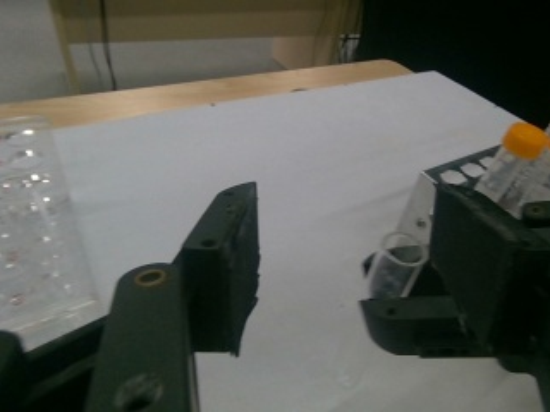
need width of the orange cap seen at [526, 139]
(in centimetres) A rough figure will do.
About 2 cm across.
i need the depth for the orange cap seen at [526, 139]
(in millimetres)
Around 198 mm.
